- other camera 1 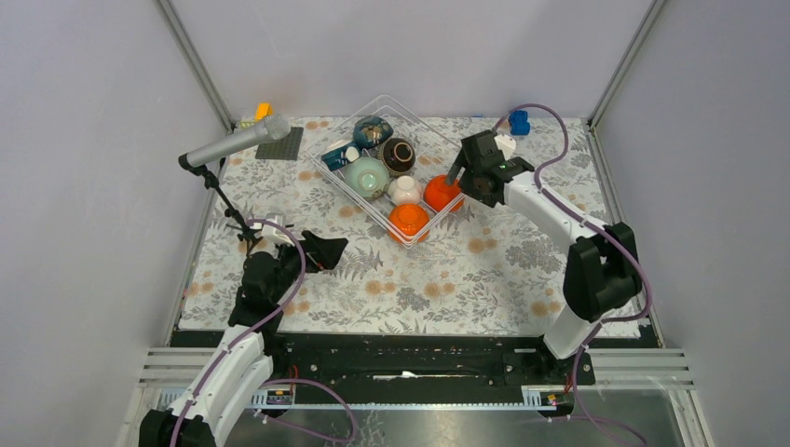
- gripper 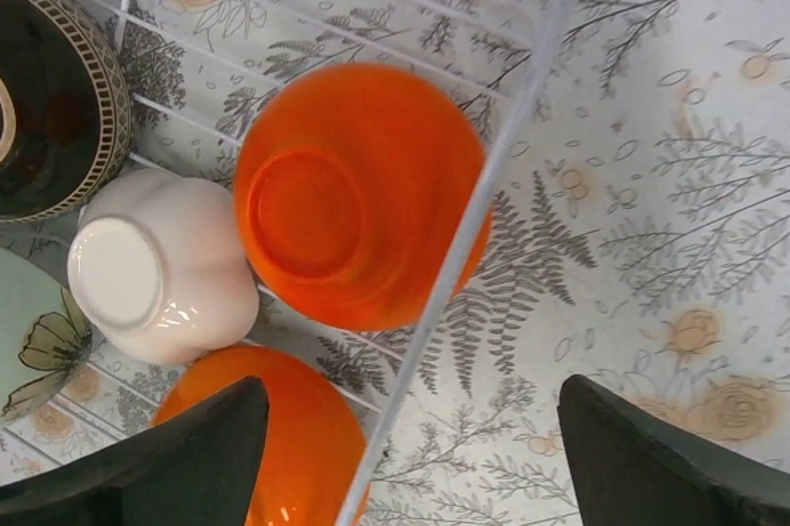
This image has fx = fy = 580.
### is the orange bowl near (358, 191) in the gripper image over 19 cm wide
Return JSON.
{"value": false}

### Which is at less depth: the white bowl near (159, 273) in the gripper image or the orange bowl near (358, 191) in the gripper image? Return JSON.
{"value": "orange bowl"}

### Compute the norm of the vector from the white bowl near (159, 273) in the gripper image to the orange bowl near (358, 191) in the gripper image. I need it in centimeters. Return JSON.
{"value_cm": 10.7}

